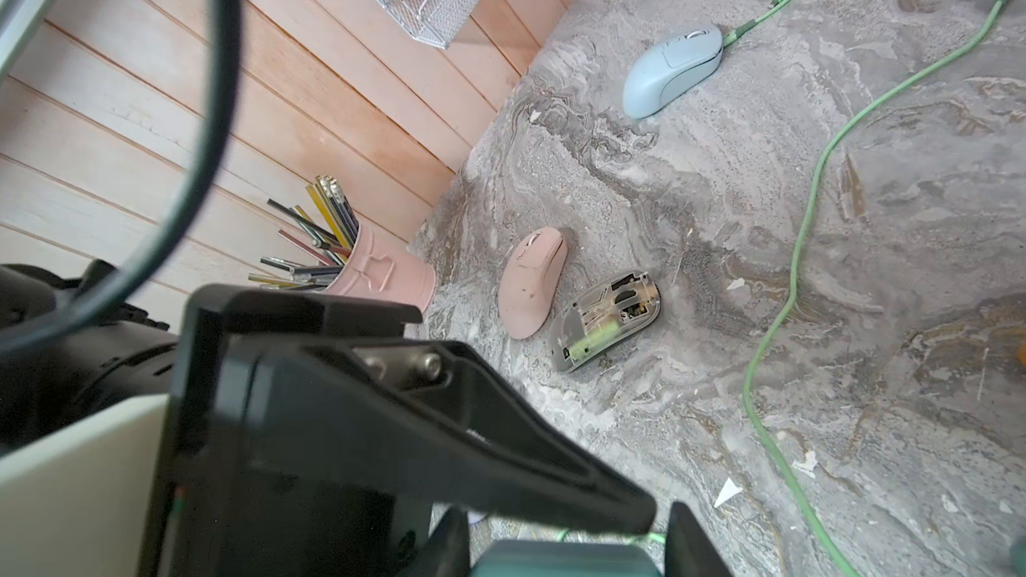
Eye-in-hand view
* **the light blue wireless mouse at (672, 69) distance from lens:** 41 cm
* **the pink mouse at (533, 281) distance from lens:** 41 cm
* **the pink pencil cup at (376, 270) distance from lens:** 51 cm
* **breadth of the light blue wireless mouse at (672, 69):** 5 cm
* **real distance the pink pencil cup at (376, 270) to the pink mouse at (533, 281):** 22 cm
